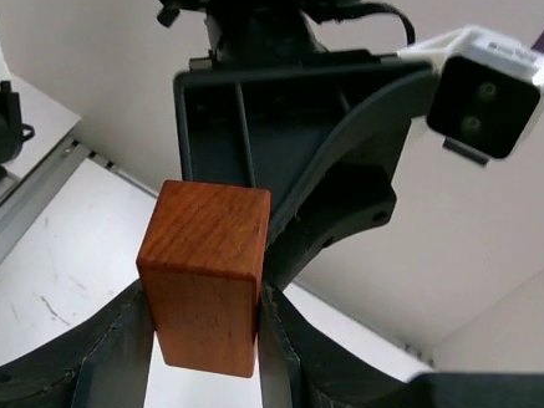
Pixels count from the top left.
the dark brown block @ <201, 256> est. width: 3.0 centimeters.
